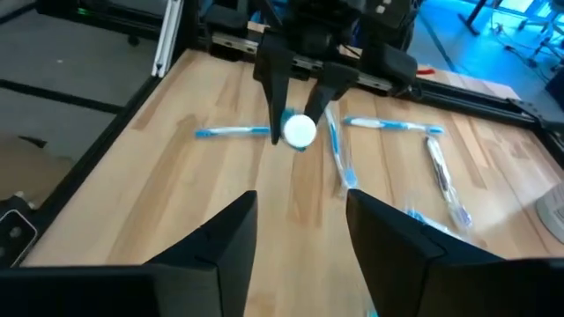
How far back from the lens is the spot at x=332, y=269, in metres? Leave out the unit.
0.304
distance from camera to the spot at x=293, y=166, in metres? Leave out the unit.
0.393
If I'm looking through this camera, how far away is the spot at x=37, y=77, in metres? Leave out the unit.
1.599
